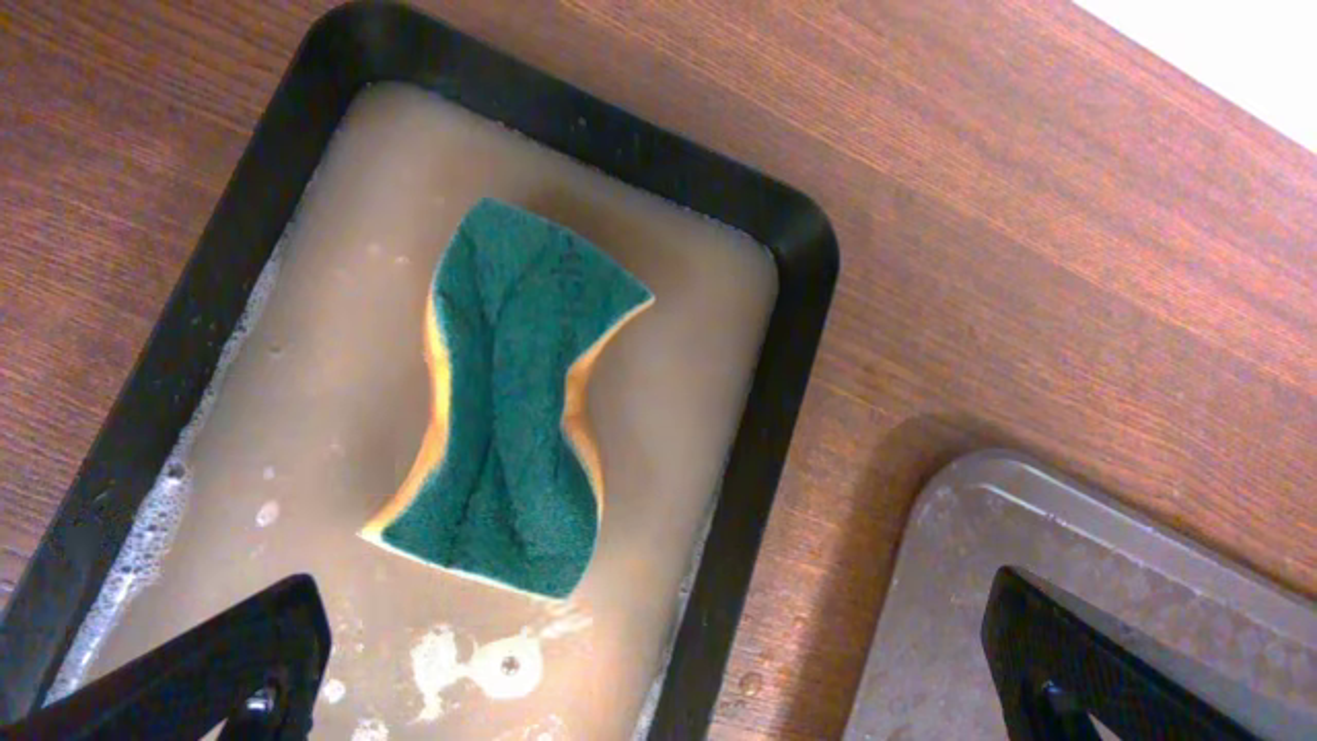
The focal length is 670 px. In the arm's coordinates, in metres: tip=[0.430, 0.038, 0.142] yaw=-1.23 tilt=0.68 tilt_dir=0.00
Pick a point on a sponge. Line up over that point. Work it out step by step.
Sponge: pixel (490, 513)
Spot straight below the gripper: (554, 543)
Gap right in the image ≈ -0.020 m
Gap up in the image ≈ 0.009 m
Image right, in the arm's axes = (cos(yaw), sin(yaw)) = (cos(-1.23), sin(-1.23)) = (0.334, -0.942)
Image up, in the arm's axes = (-sin(yaw), cos(yaw)) = (0.942, 0.334)
Move = gap right * image right + gap up * image up = -0.020 * (0.334, -0.942) + 0.009 * (0.942, 0.334) = (0.002, 0.022) m
New position = tip + move = (0.430, 0.038) + (0.002, 0.022) = (0.432, 0.060) m
Distance to move = sqrt(0.002^2 + 0.022^2) = 0.022 m
Lined up to begin with (within 0.02 m)? 0.022 >= 0.02, so no
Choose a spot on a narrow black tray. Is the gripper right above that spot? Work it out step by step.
Narrow black tray: pixel (373, 42)
Spot straight below the gripper: (554, 543)
Gap right in the image ≈ -0.066 m
Gap up in the image ≈ 0.161 m
Image right, in the arm's axes = (cos(yaw), sin(yaw)) = (cos(-1.23), sin(-1.23)) = (0.334, -0.942)
Image up, in the arm's axes = (-sin(yaw), cos(yaw)) = (0.942, 0.334)
Move = gap right * image right + gap up * image up = -0.066 * (0.334, -0.942) + 0.161 * (0.942, 0.334) = (0.130, 0.116) m
New position = tip + move = (0.430, 0.038) + (0.130, 0.116) = (0.560, 0.154) m
Distance to move = sqrt(0.130^2 + 0.116^2) = 0.174 m
Lined up (within 0.02 m)? 0.174 >= 0.02, so no
